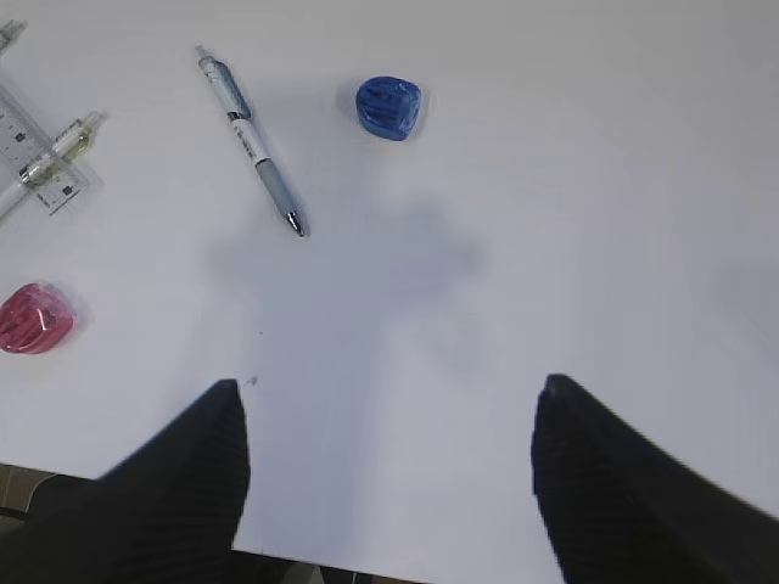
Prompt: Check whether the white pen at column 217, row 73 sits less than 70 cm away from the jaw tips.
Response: Yes

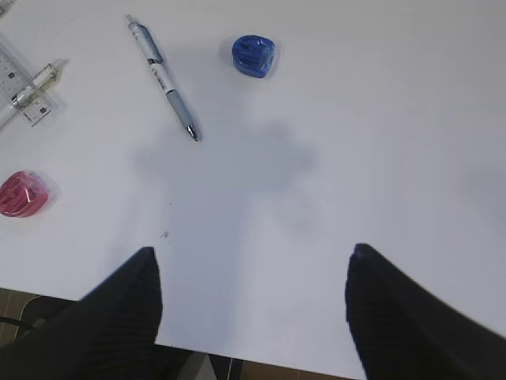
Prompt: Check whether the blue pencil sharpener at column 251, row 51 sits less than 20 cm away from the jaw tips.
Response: No

